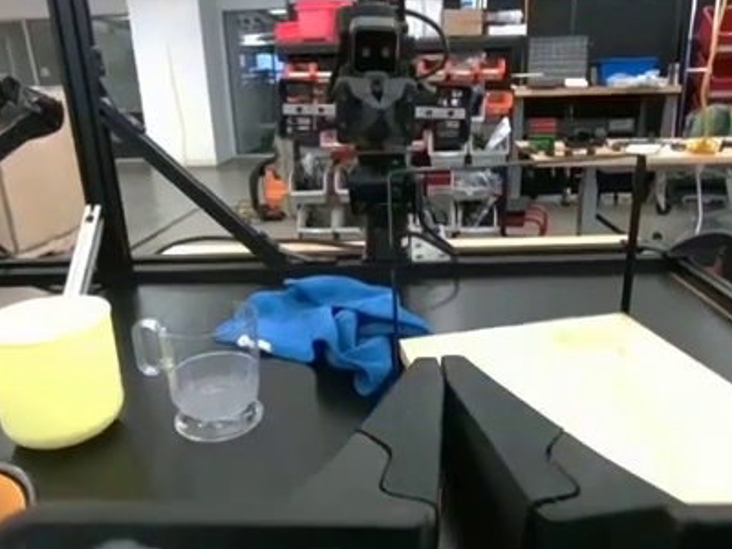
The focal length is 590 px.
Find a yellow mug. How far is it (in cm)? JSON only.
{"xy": [44, 343], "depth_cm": 38.9}
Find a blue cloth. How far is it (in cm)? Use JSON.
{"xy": [326, 319], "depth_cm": 56.3}
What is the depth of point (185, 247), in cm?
89.4
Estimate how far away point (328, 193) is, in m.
2.31
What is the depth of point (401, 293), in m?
0.71
